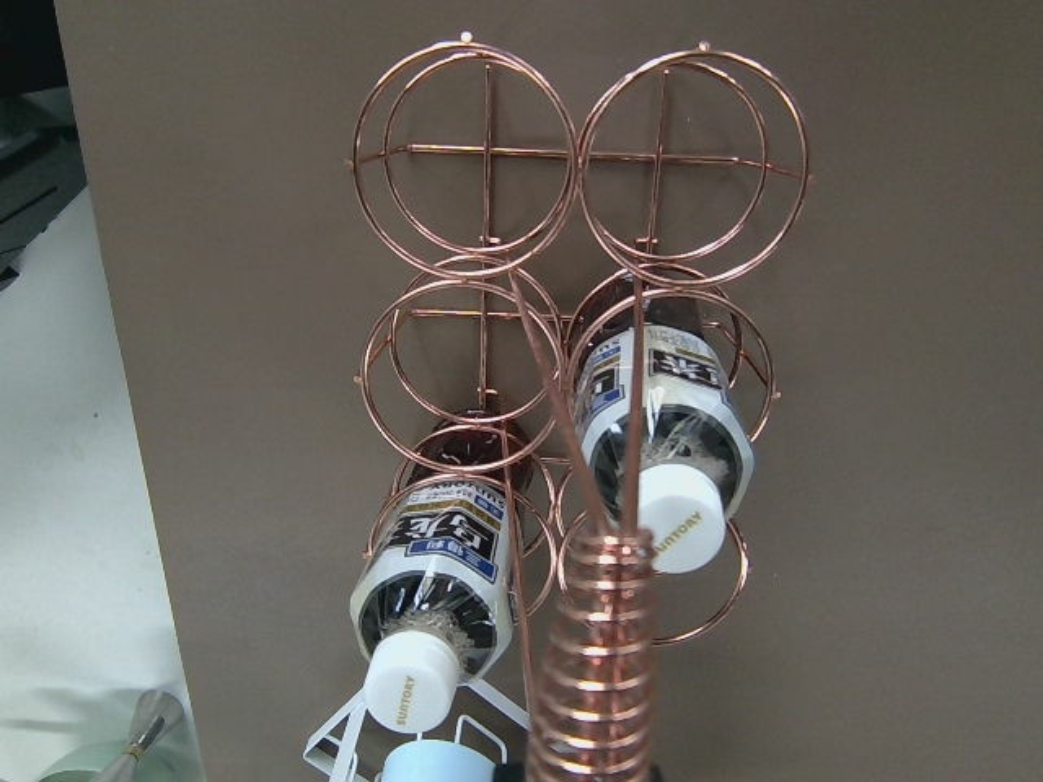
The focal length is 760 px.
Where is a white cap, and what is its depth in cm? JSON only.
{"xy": [414, 672], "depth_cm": 27.1}
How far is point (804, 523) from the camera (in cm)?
47.6
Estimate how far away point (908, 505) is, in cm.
47.0
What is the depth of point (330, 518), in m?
0.482
